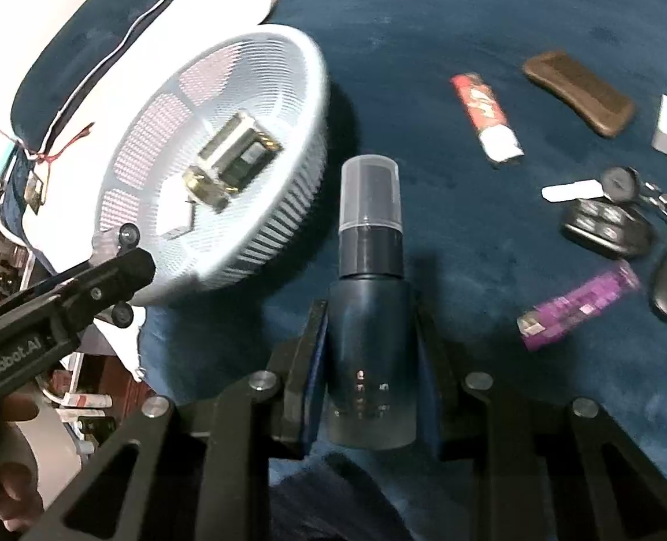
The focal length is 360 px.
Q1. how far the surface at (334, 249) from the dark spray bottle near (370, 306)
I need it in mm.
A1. 147 mm.

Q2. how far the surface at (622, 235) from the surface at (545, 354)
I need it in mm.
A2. 86 mm.

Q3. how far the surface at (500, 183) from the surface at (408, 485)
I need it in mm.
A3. 201 mm.

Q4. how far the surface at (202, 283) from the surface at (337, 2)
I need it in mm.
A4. 370 mm.

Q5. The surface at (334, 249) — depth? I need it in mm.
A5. 246 mm.

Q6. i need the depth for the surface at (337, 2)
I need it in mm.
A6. 343 mm.

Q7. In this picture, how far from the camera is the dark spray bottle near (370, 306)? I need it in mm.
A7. 101 mm.

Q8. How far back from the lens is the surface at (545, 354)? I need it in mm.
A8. 172 mm.

